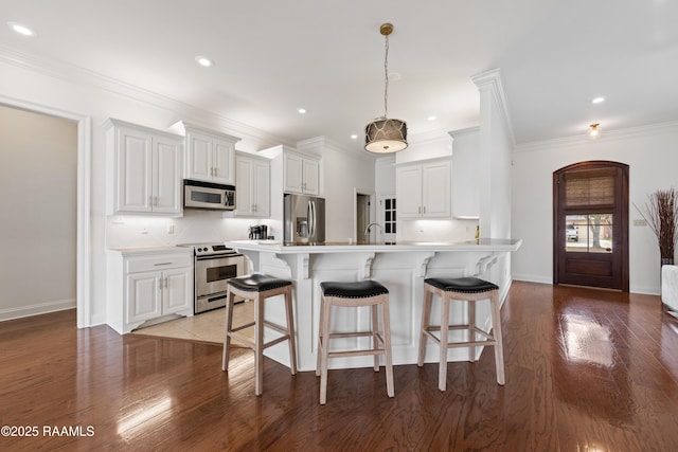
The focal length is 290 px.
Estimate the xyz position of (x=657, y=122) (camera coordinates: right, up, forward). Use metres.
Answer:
(5.11, 1.67, 4.63)

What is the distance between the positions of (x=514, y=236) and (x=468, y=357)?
4438 mm

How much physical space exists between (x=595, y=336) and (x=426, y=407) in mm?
2419

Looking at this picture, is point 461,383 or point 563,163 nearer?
point 461,383

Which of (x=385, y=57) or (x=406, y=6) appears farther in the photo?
(x=385, y=57)

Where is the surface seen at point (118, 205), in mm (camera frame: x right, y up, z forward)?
(-2491, 227, 3252)

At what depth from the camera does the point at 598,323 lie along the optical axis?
3.38 m

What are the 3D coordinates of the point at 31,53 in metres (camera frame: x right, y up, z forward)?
(-3.03, 1.70, 2.84)

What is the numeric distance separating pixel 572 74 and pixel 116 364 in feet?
17.3

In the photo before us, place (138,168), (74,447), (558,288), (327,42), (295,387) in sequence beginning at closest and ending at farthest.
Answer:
(74,447), (295,387), (327,42), (138,168), (558,288)

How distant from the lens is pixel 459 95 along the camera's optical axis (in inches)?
147

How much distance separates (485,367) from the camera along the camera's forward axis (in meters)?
2.32

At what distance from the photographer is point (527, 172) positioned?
18.9 ft

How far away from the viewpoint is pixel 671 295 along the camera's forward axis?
3.66 metres

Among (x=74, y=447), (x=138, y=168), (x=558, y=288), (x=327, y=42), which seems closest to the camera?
(x=74, y=447)

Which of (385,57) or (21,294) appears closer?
(385,57)

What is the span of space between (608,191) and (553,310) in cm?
288

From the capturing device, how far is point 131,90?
3.54 metres

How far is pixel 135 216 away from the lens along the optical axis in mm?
3574

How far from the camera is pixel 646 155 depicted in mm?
4832

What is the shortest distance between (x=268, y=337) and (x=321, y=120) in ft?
11.3

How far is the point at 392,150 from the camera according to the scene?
2.59m

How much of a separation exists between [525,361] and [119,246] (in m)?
4.45
